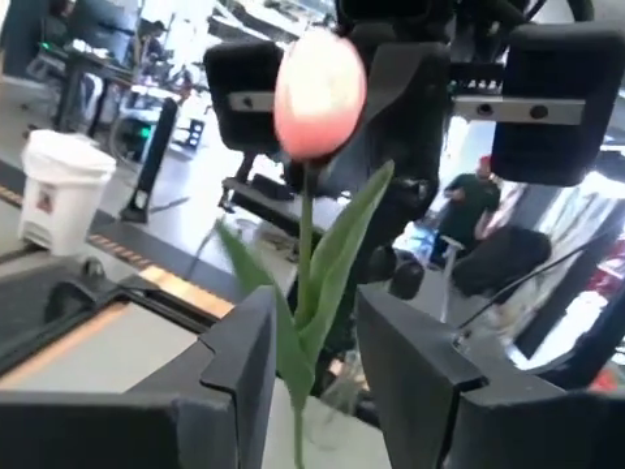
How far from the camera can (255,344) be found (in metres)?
0.075

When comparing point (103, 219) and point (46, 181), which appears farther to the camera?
point (103, 219)

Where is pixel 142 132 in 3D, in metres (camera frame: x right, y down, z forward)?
(-1.826, -1.096, 4.388)

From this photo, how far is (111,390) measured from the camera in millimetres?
530

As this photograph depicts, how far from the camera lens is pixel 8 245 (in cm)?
217.4

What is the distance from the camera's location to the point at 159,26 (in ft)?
14.474

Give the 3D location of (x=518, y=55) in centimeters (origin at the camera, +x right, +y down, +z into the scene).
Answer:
(8.3, -7.2, 17.7)

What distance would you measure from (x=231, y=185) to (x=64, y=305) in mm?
735

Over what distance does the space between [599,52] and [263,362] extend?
169 mm

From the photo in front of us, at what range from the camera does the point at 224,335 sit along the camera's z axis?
0.253 feet

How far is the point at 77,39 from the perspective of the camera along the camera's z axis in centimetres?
362.0

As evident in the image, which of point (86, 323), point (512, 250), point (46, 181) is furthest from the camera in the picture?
point (512, 250)

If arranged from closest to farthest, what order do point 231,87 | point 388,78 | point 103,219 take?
point 388,78
point 231,87
point 103,219

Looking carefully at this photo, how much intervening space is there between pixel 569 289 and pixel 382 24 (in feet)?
13.428

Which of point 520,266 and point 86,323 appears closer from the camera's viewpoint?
point 86,323

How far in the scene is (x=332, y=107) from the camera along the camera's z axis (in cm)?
13.7

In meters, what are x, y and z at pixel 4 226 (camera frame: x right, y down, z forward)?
(-1.816, -0.050, 2.325)

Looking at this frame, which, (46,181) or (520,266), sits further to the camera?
(520,266)

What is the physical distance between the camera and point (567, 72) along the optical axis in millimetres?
172

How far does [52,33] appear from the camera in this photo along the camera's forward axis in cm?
366.1

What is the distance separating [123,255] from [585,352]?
256.4 cm

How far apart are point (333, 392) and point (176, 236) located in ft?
9.463

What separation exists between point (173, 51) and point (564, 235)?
4.358 meters
